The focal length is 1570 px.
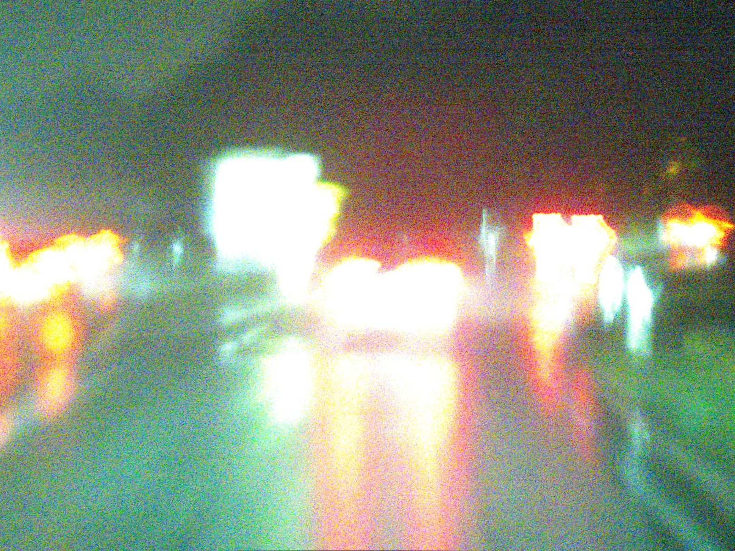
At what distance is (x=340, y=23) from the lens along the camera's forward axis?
4152cm

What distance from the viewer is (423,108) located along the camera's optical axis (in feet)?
138

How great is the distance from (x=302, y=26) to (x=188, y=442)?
1247 inches

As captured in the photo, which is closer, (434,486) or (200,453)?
(434,486)

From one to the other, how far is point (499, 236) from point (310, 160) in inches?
765

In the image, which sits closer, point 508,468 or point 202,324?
point 508,468

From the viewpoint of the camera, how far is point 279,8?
4153cm

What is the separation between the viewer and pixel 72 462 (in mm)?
10117

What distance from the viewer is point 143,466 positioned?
10109 mm

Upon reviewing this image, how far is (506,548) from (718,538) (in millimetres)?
1247

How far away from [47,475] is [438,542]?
3008mm

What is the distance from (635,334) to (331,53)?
20.8 m

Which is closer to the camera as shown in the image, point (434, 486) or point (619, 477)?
point (434, 486)

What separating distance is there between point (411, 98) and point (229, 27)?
518cm

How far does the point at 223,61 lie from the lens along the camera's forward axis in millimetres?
41614

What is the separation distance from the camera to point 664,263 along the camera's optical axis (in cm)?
1988

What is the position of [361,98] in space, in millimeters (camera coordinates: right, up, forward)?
(-166, 4682, 41904)

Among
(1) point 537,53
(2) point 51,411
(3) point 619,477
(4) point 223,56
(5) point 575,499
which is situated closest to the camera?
(5) point 575,499

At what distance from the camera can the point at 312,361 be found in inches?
1666

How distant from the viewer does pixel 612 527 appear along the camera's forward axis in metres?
8.36

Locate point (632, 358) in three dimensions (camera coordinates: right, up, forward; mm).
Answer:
(3083, -957, 18362)

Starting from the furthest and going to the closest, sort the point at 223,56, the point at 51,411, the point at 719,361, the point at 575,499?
the point at 223,56, the point at 719,361, the point at 51,411, the point at 575,499

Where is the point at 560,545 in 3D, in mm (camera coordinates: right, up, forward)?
(954, -1326, 7813)
